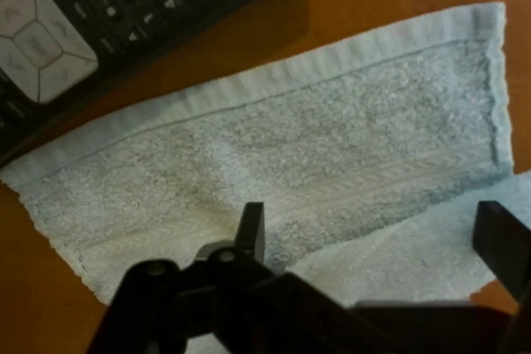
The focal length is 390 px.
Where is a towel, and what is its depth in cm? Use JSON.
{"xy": [354, 132], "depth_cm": 17.6}
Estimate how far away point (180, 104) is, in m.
0.172
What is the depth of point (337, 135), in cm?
17.7
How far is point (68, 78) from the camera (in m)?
0.143
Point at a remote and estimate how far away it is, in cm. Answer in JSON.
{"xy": [67, 26], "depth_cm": 13.4}
